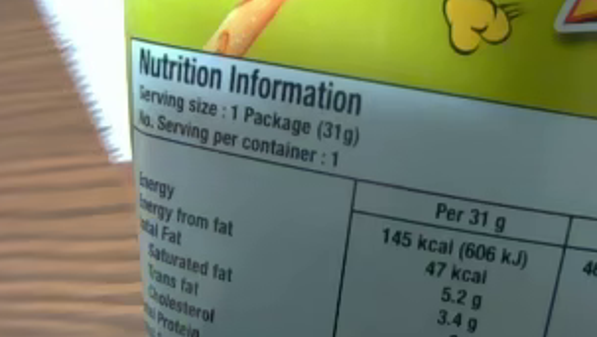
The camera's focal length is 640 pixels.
The distance from the camera to the spot at <284, 259> comes out to 0.074 m.
The distance from the camera to the spot at <266, 24> comes out to 0.068 m.
The distance from the camera to the spot at <107, 123> comes out to 0.298 m.
The distance from the camera to the spot at <542, 296> comes out to 0.067 m.
The distance from the camera to the spot at <499, 188> comes out to 0.066 m.
The distance from the camera to the spot at <489, 322> comes out to 0.069 m.
The camera is separated from the spot at <172, 257> by 0.077 m.
